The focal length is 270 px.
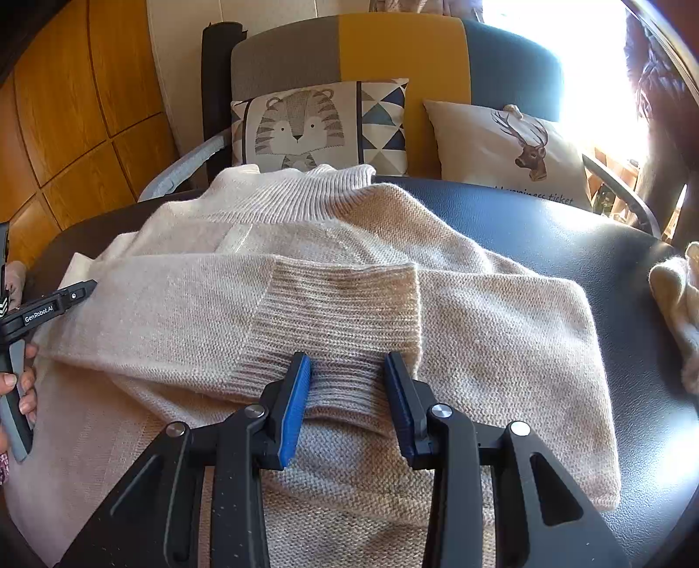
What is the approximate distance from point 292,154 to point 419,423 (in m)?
0.71

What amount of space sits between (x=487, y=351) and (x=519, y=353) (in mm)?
18

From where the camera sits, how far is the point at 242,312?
0.473 feet

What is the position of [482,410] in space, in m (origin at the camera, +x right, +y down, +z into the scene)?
(0.059, 0.050, 0.098)

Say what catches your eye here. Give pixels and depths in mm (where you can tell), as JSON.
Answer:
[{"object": "beige sweater", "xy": [480, 331], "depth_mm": 121}, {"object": "ribbed cuff", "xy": [341, 315], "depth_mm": 136}, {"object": "deer cushion", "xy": [502, 148], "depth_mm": 509}, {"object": "small pale cloth", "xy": [676, 306]}]

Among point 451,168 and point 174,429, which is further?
point 451,168

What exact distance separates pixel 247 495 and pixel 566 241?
1.055 ft

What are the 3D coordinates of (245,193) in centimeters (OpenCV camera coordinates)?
(-10.9, -11.0, 26.7)

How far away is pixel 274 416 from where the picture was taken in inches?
3.05

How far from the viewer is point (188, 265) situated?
173 millimetres

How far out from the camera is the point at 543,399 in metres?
0.10

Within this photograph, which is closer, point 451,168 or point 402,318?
point 402,318

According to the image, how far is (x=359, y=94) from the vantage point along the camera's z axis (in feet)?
1.80

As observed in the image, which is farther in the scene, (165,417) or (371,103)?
(371,103)

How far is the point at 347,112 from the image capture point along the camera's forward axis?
1.872ft

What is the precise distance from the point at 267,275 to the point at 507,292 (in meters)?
0.14

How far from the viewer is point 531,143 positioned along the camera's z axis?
490mm

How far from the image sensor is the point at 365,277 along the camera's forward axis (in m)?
0.15
